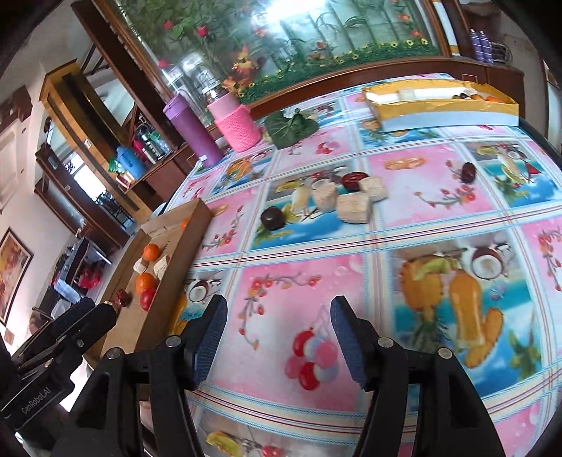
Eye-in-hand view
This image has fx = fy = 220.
Q1. In this picture, how far from the camera is point (x=333, y=249), in cm?
A1. 19.1

Q2. Does the camera see point (x=324, y=261) at a greater distance than point (x=251, y=230)? Answer yes or no.
A2. no

Q3. Which is closest to the camera between point (x=111, y=356) and point (x=255, y=353)?
A3. point (x=111, y=356)

Q4. Which has more distance from the camera: point (x=209, y=270) or point (x=338, y=264)?
A4. point (x=209, y=270)

Q5. Can you measure point (x=255, y=353) to point (x=209, y=270), in cm?
A5. 12.8

Q6. How far do you reckon point (x=338, y=264) is from point (x=251, y=230), in cm?
A6. 12.5

